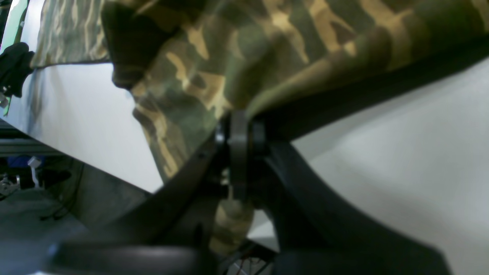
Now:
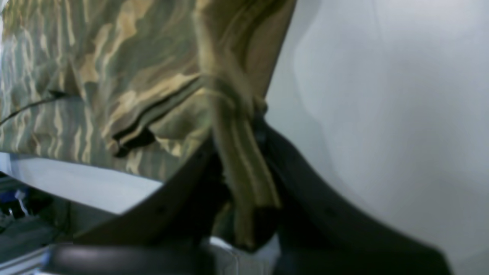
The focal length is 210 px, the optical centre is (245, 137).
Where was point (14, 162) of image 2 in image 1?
[41, 118]
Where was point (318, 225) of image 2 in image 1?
on the gripper
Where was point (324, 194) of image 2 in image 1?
on the gripper
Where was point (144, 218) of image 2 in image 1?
on the gripper
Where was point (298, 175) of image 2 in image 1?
on the gripper
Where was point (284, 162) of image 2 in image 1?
on the gripper
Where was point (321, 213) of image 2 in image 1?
on the gripper
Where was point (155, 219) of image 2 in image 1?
on the gripper
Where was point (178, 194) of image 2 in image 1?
on the gripper
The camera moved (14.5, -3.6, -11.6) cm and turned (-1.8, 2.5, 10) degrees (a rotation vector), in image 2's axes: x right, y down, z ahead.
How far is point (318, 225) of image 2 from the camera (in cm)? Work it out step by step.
In image 1: it moves with the camera, so can't triangulate
Depth ≈ 5.4 cm
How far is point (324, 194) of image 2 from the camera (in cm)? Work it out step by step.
In image 1: it moves with the camera, so can't triangulate
Depth ≈ 6.4 cm
